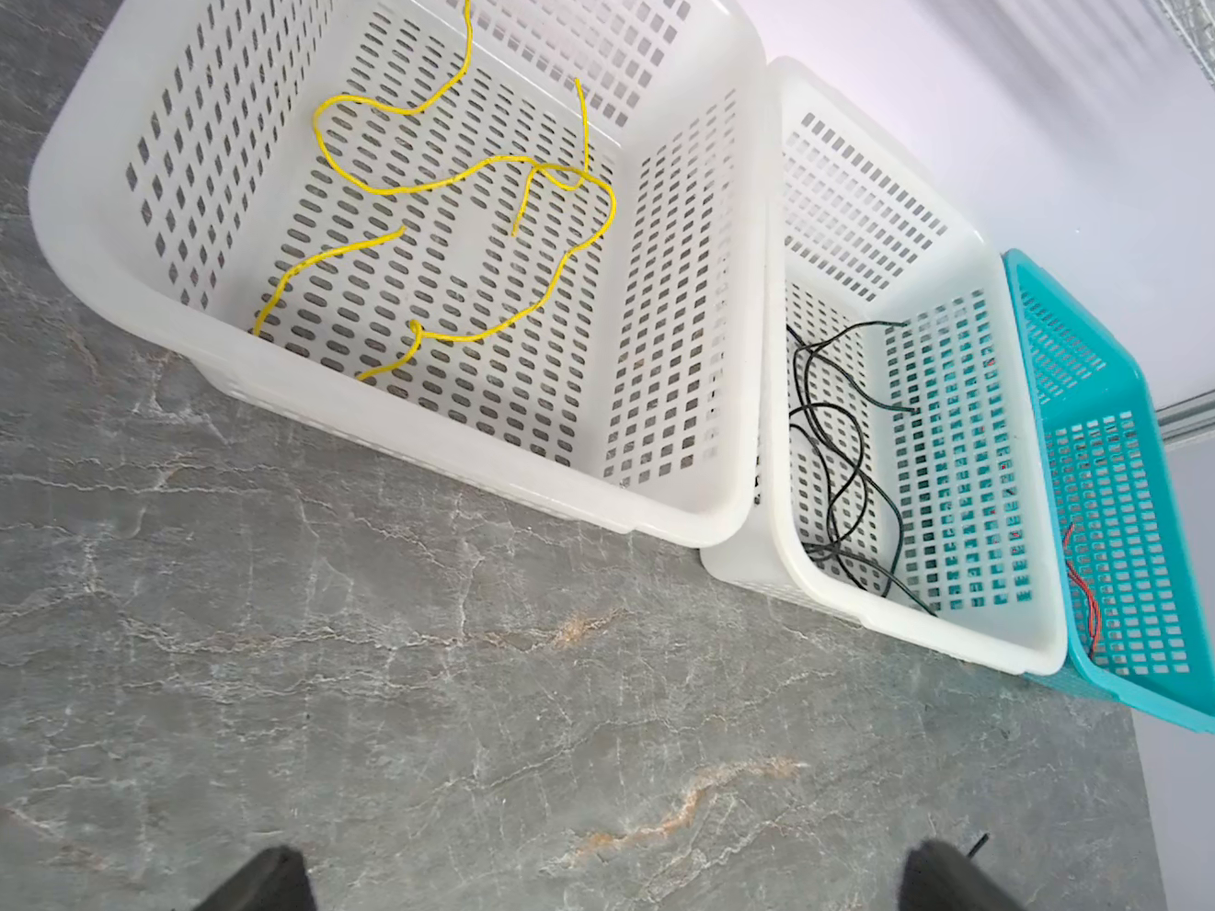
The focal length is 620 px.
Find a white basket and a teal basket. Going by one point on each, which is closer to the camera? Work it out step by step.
White basket: at (592, 415), depth ≈ 37.0 cm
Teal basket: at (1101, 461), depth ≈ 63.7 cm
Depths: 37.0 < 63.7
Closer to the camera: white basket
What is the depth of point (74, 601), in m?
0.232
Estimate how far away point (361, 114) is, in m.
0.342
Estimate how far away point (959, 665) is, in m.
0.518
